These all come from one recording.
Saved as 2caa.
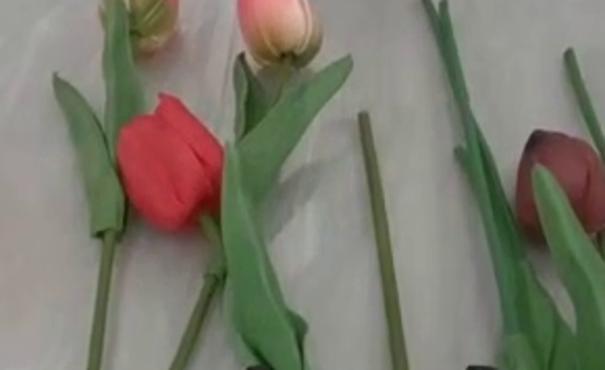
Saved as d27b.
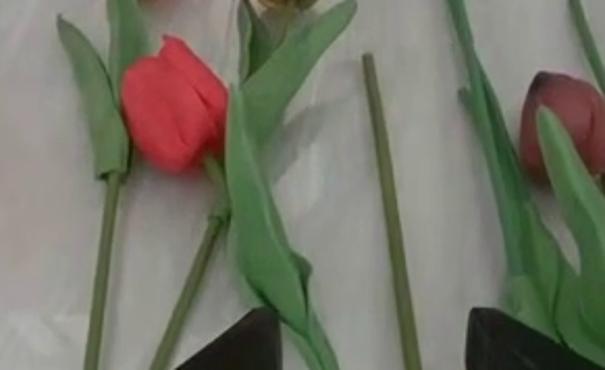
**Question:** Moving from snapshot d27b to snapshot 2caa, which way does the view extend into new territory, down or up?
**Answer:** up

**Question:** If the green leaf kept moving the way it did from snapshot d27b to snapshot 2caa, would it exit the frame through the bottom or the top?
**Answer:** the bottom

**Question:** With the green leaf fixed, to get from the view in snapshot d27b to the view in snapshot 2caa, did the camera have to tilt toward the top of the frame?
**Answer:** yes

